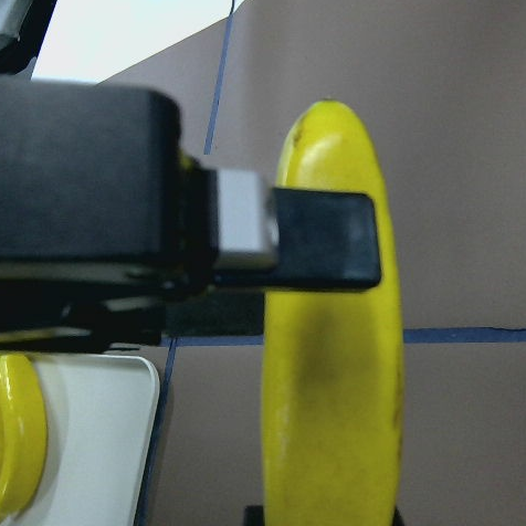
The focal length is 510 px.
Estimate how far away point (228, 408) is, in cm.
42.2
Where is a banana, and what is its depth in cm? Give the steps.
Position in the image: (332, 365)
Edges: (265, 313), (400, 313)
Size in pixels = 400 - 265 = 135 px
Real size: about 3.4 cm
Distance = focal length * real size / size in pixels = 510 * 3.4 / 135 = 12.8 cm
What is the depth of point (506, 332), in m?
0.313
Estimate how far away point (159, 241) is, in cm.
8.5
